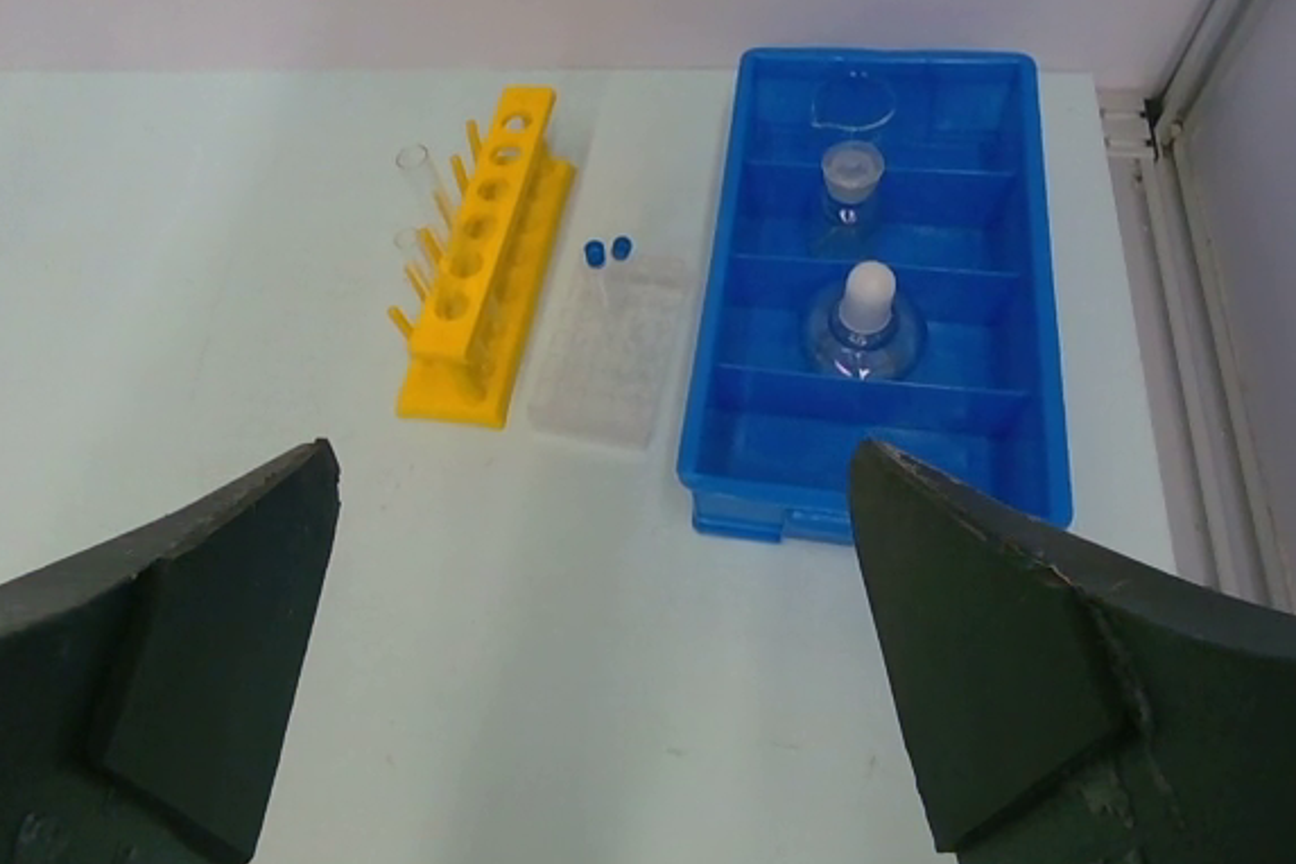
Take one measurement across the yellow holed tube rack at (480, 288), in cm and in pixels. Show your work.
Physical size ≈ 24.7 cm
Opposite edges: (433, 417), (525, 86)
Apparent size = sqrt((525 - 433)^2 + (417 - 86)^2) = 344 px
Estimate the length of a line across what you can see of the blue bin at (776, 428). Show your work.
Physical size ≈ 19.5 cm
Opposite edges: (706, 296), (1052, 296)
Apparent size = 1052 - 706 = 346 px
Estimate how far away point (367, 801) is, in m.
0.493
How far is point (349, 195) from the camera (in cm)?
73.5
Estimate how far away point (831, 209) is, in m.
0.586
